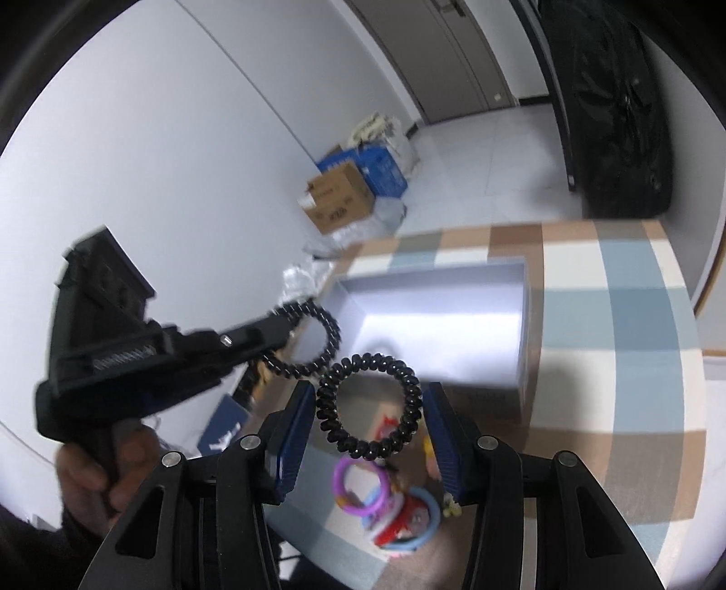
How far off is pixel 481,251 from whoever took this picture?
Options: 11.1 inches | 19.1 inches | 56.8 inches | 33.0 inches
11.1 inches
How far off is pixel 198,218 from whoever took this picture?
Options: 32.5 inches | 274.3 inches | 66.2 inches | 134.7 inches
32.5 inches
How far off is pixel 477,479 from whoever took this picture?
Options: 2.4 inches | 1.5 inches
2.4 inches
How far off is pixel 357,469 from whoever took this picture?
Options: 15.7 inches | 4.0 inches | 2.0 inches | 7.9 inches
7.9 inches
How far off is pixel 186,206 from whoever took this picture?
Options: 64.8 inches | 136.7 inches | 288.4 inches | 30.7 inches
30.7 inches
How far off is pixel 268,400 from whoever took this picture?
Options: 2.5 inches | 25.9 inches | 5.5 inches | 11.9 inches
11.9 inches
